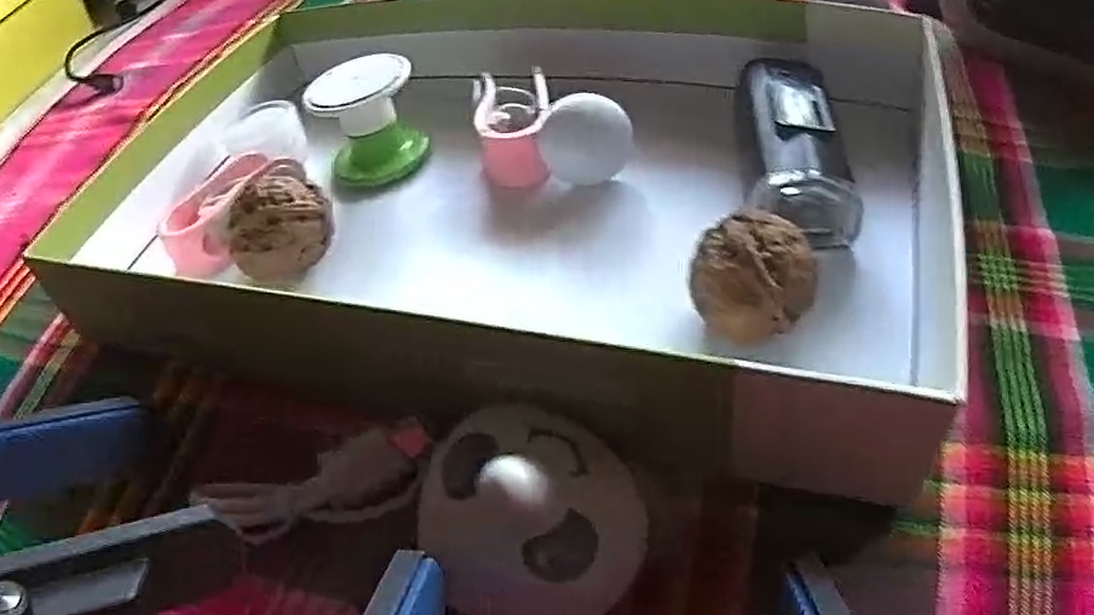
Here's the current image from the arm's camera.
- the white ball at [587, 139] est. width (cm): 2.5
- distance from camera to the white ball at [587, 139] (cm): 19.1
